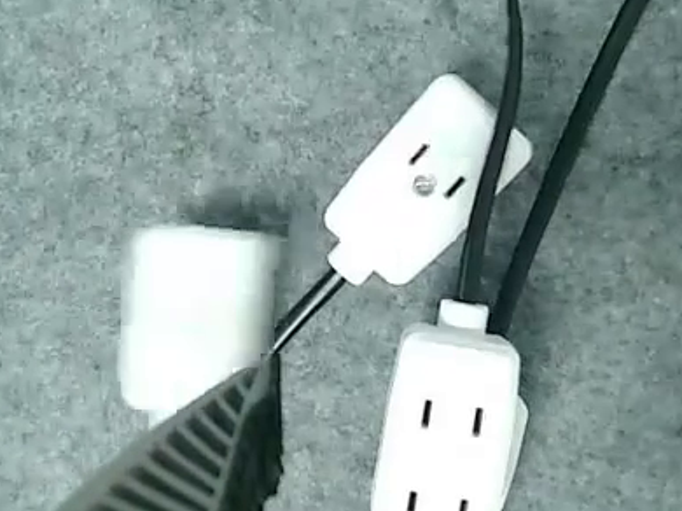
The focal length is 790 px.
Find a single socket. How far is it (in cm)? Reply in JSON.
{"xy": [425, 181], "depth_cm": 19.4}
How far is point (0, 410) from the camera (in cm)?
22.9
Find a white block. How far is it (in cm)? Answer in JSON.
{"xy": [196, 312], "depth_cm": 20.0}
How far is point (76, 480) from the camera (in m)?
0.232
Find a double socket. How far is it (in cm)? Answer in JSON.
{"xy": [450, 457], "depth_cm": 18.1}
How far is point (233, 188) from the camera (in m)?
0.217
